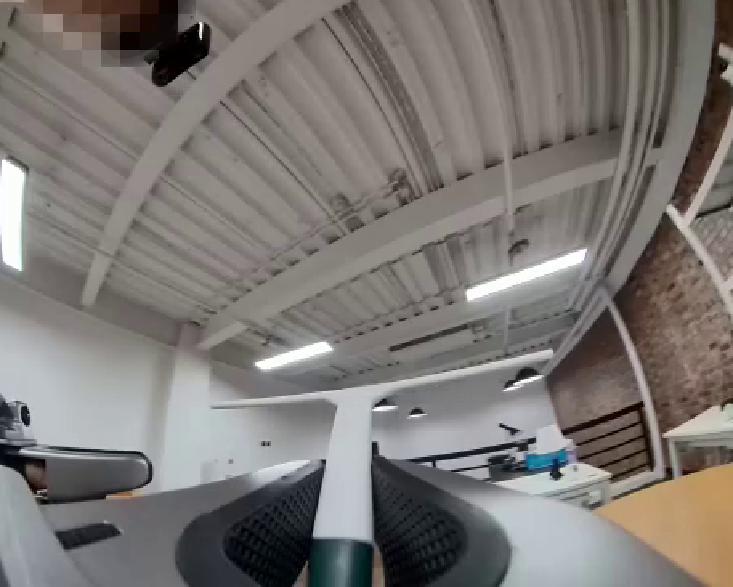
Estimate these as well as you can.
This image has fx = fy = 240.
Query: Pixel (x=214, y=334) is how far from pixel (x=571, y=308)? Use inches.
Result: approx. 197.3 inches
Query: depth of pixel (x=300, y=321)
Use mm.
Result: approx. 2983 millimetres
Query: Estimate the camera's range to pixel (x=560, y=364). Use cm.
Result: approx. 339.9 centimetres
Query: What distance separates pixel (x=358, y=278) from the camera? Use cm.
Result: approx. 250.6 centimetres
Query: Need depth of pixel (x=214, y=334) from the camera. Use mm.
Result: approx. 2570 millimetres
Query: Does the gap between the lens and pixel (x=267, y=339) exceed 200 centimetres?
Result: yes
